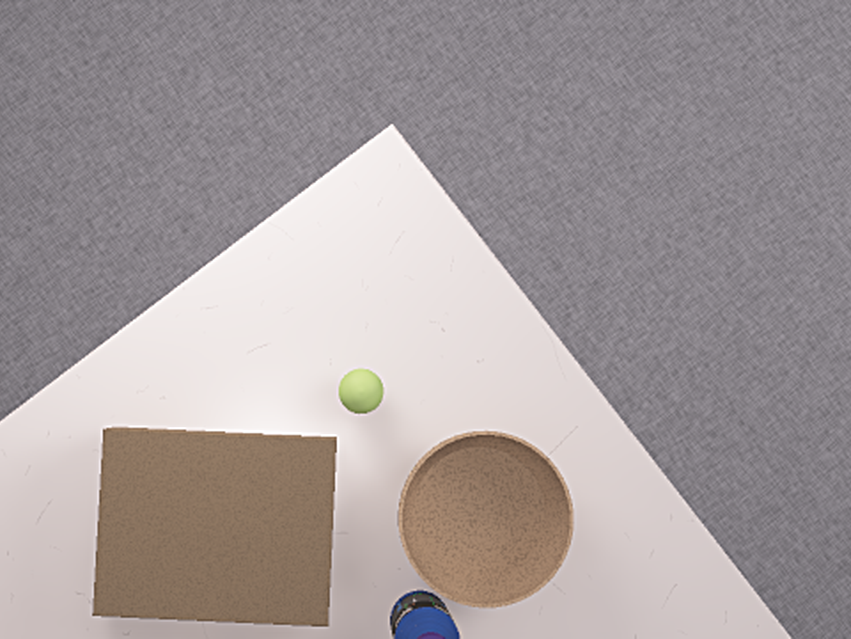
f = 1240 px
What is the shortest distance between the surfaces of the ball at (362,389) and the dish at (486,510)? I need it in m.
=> 0.06
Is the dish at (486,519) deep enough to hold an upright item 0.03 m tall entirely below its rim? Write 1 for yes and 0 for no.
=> 1
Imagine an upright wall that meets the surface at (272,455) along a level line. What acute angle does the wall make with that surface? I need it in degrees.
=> 90
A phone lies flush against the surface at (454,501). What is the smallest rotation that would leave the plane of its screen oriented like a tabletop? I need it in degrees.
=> 0
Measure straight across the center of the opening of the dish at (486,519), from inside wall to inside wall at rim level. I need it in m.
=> 0.14
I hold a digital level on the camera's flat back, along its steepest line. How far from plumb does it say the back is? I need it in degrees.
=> 85
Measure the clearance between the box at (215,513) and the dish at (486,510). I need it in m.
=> 0.05
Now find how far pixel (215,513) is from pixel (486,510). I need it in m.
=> 0.24
